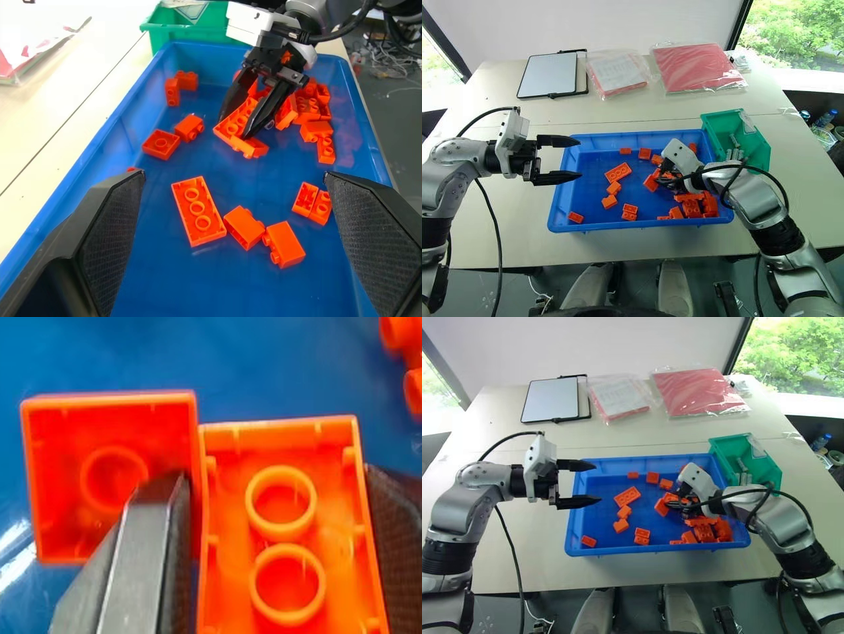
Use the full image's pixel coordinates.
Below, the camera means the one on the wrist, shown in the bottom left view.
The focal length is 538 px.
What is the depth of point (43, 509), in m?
0.105
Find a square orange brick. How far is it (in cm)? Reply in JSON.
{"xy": [90, 469], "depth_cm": 10.5}
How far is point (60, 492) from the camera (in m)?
0.106
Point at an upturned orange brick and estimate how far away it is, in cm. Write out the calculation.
Location: (292, 618)
Edges: (198, 598), (381, 598)
Size in pixels = 381 − 198 = 183 px
Real size ≈ 3.0 cm
Distance = focal length × real size / size in pixels = 538 × 3.0 / 183 = 8.8 cm
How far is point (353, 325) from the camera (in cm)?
12.7
